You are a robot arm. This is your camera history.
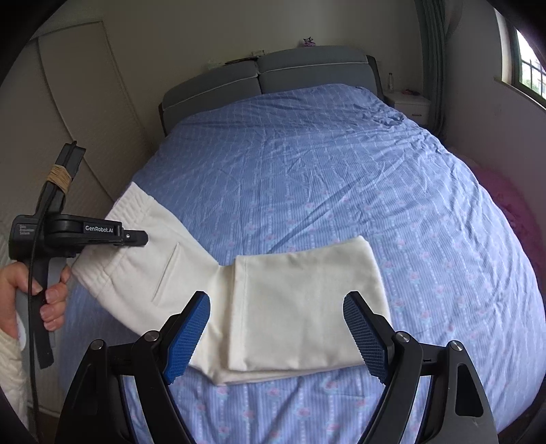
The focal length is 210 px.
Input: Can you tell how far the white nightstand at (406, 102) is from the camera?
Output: 1.256 metres
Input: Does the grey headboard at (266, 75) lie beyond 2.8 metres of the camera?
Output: No
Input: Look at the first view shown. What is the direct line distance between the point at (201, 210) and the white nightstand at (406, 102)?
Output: 1.801 metres
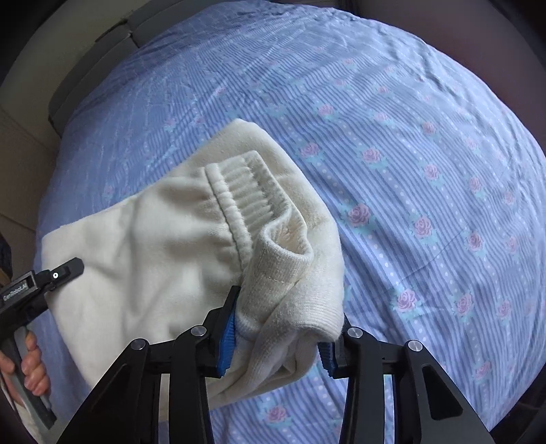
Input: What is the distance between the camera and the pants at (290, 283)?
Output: 0.090 metres
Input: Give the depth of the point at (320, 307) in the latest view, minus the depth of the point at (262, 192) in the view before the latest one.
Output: -0.553 metres
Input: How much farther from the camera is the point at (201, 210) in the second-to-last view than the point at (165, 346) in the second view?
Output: 0.573 metres
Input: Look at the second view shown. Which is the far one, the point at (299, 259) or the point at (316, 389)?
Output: The point at (316, 389)
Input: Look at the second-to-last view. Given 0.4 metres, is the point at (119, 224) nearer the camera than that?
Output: Yes
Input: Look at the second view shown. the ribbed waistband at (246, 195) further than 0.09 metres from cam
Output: Yes
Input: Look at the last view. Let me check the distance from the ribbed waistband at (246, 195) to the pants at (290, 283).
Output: 0.072 metres
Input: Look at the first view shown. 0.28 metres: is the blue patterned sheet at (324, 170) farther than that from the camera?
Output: Yes
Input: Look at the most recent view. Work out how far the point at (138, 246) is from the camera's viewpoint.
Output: 0.155 metres
